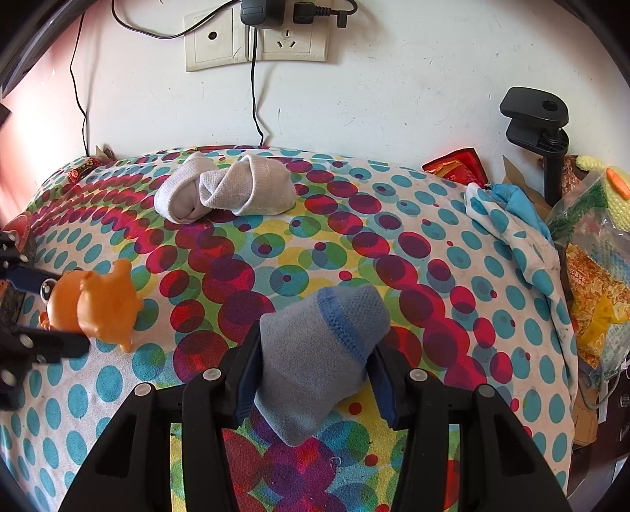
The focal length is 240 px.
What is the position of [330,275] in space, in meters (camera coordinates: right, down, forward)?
(0.011, 0.005, 0.154)

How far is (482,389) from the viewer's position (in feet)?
0.204

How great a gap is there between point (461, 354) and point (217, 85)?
1.144 ft

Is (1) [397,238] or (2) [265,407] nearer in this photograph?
(2) [265,407]

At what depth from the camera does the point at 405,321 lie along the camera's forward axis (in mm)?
135

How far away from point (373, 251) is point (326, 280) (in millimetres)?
44

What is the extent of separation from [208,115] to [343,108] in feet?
0.550

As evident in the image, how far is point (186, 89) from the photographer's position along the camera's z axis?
8.32 inches

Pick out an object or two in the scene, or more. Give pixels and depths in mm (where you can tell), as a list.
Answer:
- black clamp (540, 130)
- folded dotted cloth (512, 225): 161 mm
- rolled grey-blue sock (319, 347): 83 mm

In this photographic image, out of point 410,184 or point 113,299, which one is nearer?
point 113,299

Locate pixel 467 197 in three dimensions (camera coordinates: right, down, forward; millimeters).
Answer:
(158, -71, 205)

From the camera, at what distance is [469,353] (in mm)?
121

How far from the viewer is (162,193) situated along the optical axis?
15.1cm

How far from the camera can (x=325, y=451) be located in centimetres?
8.9

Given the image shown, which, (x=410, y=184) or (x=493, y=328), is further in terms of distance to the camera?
(x=410, y=184)

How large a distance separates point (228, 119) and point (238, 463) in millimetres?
329

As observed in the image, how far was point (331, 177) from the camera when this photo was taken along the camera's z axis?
0.233 metres

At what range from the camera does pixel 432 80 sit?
177 mm
